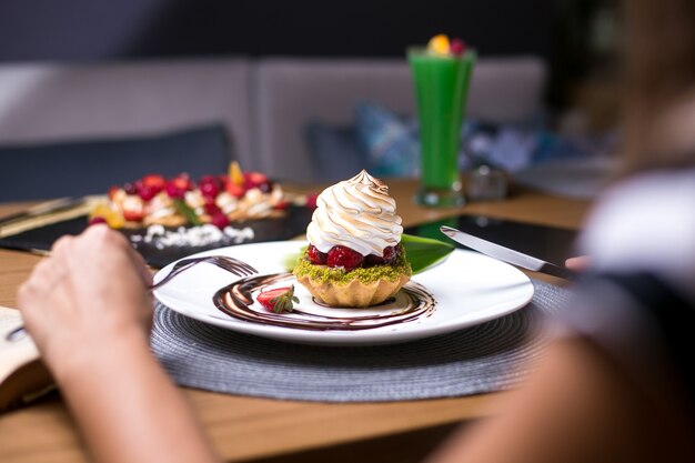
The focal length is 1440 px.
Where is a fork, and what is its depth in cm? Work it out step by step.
Location: (175, 271)
Edges: (7, 333), (244, 262)
Span in pixels = √((244 - 7)² + (333 - 262)²) = 247 px
Actual span ≈ 20.2 cm
Distance = focal length · actual span / span in pixels = 1440 · 20.2 / 247 = 117.8 cm
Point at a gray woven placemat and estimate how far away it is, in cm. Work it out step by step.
Location: (354, 364)
Edges: (164, 364), (541, 351)
Span in pixels = √((541 - 164)² + (364 - 351)²) = 377 px
Actual span ≈ 26.4 cm
Distance = focal length · actual span / span in pixels = 1440 · 26.4 / 377 = 100.8 cm
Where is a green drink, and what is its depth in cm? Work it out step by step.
Location: (440, 122)
Edges: (440, 54), (440, 205)
Span in pixels = 205 - 54 = 151 px
Actual span ≈ 17.2 cm
Distance = focal length · actual span / span in pixels = 1440 · 17.2 / 151 = 164.0 cm
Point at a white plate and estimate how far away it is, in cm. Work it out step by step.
Location: (444, 281)
Edges: (154, 294), (527, 298)
Span in pixels = √((527 - 154)² + (298 - 294)²) = 373 px
Actual span ≈ 28.8 cm
Distance = focal length · actual span / span in pixels = 1440 · 28.8 / 373 = 111.2 cm
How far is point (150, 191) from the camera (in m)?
1.47
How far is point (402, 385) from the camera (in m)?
0.97
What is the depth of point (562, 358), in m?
0.76
